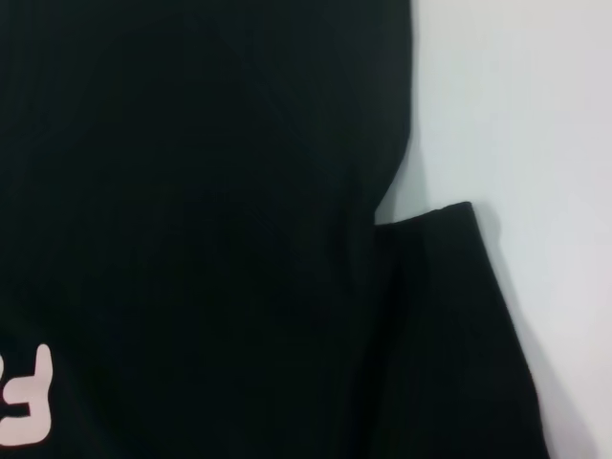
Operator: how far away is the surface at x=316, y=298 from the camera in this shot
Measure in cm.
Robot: It's about 24.1cm away.
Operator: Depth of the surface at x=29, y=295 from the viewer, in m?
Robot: It's about 0.312m away.
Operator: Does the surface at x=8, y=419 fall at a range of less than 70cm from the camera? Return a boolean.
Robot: true
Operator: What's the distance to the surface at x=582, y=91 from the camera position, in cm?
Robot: 22.6cm.
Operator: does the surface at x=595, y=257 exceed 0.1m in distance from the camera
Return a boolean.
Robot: true
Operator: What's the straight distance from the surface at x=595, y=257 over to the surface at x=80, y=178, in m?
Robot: My estimate is 0.265m.
